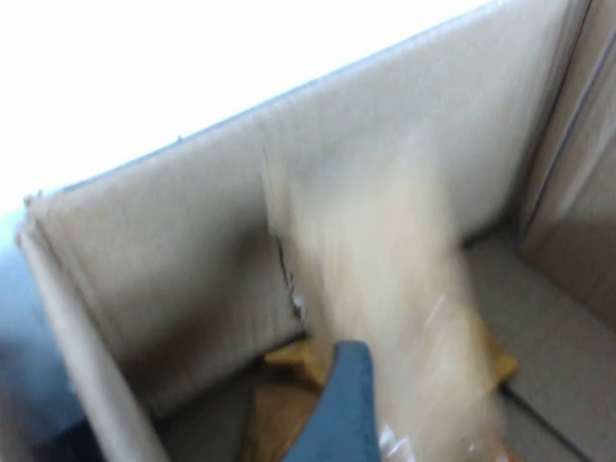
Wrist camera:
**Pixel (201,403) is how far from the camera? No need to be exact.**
Depth: 0.36 m.

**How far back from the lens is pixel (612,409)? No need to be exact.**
Around 0.34 m.

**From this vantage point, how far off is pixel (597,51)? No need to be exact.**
Depth: 0.29 m.

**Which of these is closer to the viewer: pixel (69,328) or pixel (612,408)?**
The closer one is pixel (69,328).

